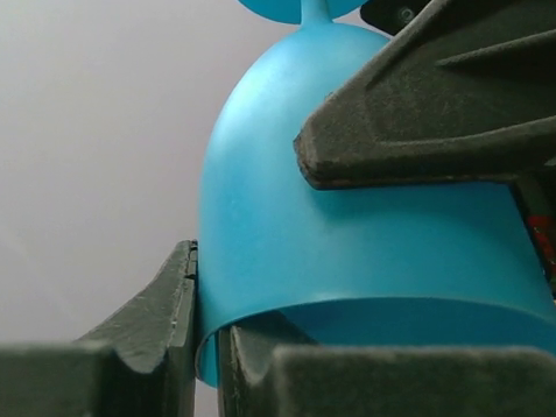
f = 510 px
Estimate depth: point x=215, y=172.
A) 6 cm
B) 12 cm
B)

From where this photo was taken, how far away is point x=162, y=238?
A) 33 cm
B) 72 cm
B)

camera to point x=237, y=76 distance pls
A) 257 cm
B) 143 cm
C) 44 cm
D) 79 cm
D)

